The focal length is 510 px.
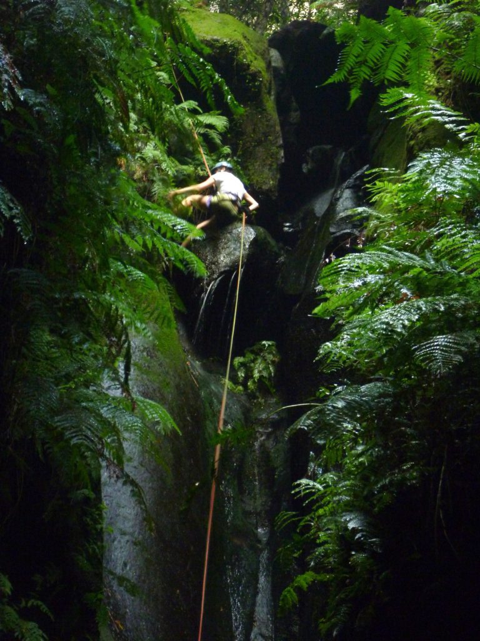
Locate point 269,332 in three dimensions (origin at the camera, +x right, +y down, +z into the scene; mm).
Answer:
(565, 220, 9750)

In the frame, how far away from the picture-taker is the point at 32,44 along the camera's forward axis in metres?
2.12

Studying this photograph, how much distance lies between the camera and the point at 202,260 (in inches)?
352

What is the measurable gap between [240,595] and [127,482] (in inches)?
162

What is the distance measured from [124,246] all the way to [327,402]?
146cm

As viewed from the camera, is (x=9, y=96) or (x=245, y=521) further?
(x=245, y=521)

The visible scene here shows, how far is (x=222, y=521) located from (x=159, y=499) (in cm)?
189

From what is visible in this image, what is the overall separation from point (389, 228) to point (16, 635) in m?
4.45

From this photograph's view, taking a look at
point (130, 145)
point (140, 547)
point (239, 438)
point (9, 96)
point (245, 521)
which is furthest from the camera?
point (245, 521)

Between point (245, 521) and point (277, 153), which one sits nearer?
point (245, 521)

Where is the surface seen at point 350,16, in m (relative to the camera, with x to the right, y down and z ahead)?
(2.70, -7.44, 12.56)

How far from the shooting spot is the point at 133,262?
2.90 metres

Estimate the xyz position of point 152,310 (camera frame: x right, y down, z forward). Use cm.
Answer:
(-52, -6, 305)

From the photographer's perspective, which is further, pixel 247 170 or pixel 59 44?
pixel 247 170

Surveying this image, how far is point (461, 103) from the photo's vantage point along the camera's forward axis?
6039 mm

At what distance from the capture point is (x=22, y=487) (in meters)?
2.01

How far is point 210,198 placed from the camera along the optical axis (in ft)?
28.8

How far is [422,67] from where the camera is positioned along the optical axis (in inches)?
116

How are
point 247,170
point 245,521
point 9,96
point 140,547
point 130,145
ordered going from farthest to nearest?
point 247,170
point 245,521
point 140,547
point 130,145
point 9,96

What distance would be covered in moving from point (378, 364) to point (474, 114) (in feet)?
13.8

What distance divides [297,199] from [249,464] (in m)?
6.93

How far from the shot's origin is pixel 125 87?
8.73 feet

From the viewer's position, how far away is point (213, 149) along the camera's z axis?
10008 mm
